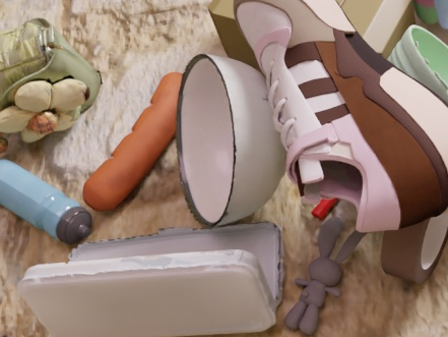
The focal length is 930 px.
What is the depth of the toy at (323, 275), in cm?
81.1
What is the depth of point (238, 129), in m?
0.808
